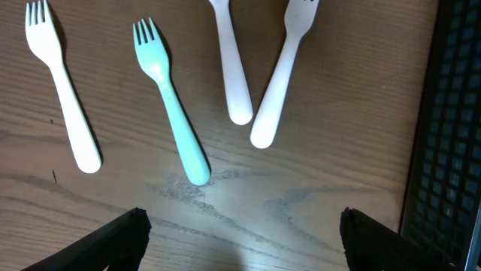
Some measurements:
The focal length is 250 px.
Question: For a robot that picked up the teal fork at 152,57, which way would it carry it to reach the white handle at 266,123, left or right in the frame?
Answer: right

Question: Moving the white handle toward the white fork at 42,38: is that a move to the left or to the right in this view?
Answer: left

Question: On screen, relative to the white handle, is the teal fork at 152,57 up or down?
Answer: up

Question: In this photo, which way must the white fork at 42,38 travel vertically to reach the white handle: up or down?
Answer: down

Question: Moving forward 100 mm, would the gripper's fingertips go farther than the white fork at 42,38? Reply YES or NO.
Answer: NO

